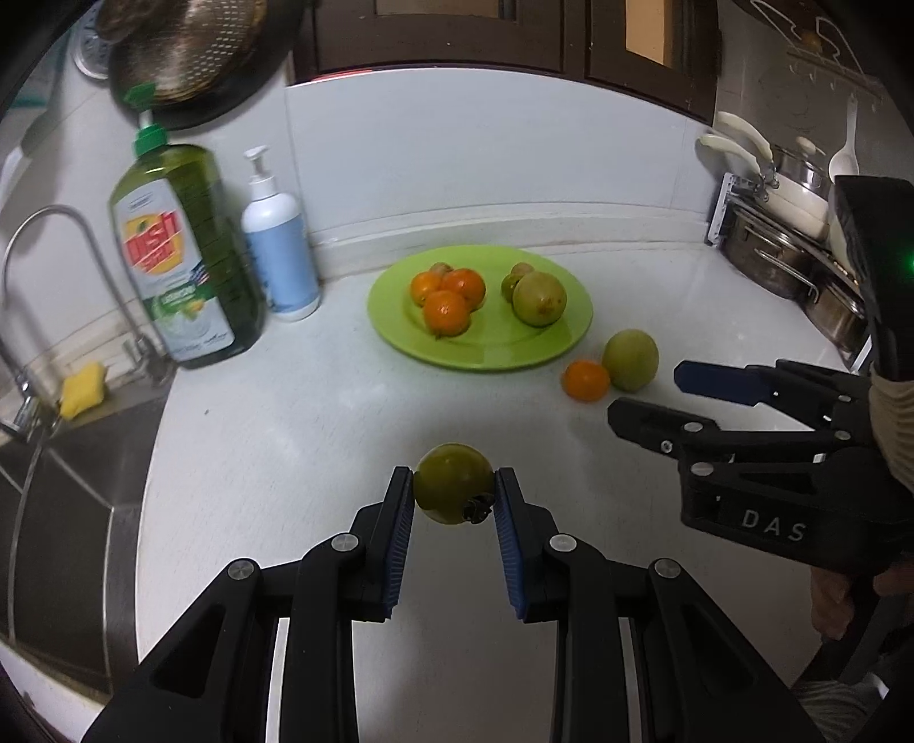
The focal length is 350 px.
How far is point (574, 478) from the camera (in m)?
0.22
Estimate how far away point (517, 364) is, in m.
0.27
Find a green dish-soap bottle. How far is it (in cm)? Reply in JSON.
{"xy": [179, 241], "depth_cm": 20.8}
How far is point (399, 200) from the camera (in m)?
0.38
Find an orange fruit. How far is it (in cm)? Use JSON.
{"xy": [585, 380], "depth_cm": 24.7}
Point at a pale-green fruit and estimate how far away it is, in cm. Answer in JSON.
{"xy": [629, 354], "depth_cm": 24.9}
